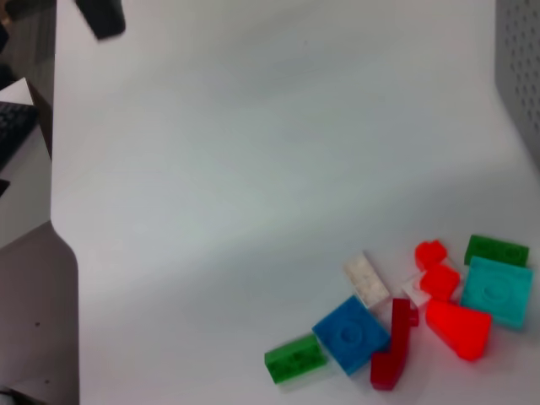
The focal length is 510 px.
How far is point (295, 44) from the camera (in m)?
0.46
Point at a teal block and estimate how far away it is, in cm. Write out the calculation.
Location: (498, 287)
Edges: (491, 314), (503, 263)
Span in pixels = √((503 − 491)² + (314 − 263)²) = 52 px
Actual span ≈ 3.0 cm
Depth = focal length × actual span / span in pixels = 510 × 3.0 / 52 = 29.4 cm
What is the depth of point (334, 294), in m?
0.32
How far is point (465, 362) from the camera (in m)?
0.27
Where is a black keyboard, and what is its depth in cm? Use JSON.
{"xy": [18, 117], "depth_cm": 88.7}
